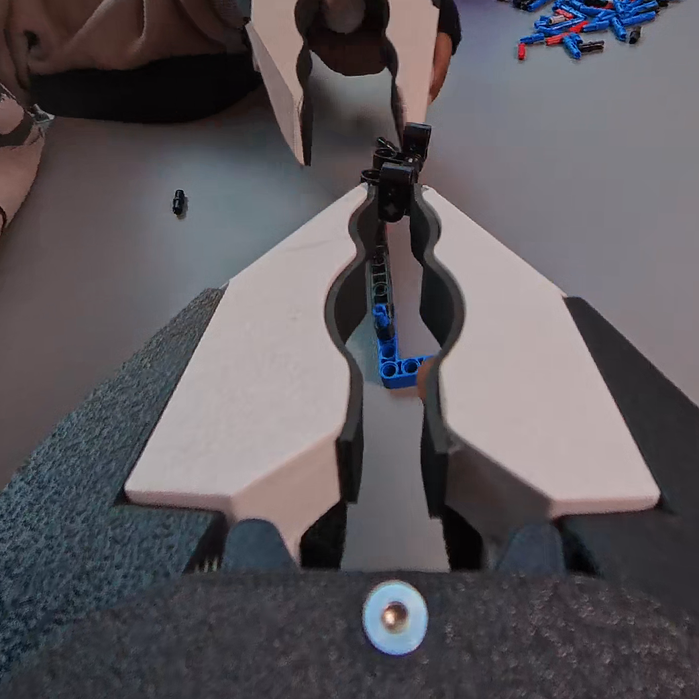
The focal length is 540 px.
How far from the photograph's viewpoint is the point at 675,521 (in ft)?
0.21

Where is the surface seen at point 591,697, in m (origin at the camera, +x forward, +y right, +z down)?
(0.050, 0.021, 0.028)

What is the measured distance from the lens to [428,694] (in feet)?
0.17

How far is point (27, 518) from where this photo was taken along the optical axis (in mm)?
70

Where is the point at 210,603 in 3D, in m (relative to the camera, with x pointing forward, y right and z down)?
(0.058, -0.012, 0.022)

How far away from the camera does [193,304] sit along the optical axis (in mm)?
94

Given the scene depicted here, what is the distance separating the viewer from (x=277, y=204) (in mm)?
283

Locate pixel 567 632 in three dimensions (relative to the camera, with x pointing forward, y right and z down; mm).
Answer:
(53, 20, 24)

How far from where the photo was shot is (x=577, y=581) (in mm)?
56

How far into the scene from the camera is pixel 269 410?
3.08 inches

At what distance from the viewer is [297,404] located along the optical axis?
79mm

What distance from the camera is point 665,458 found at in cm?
6.9
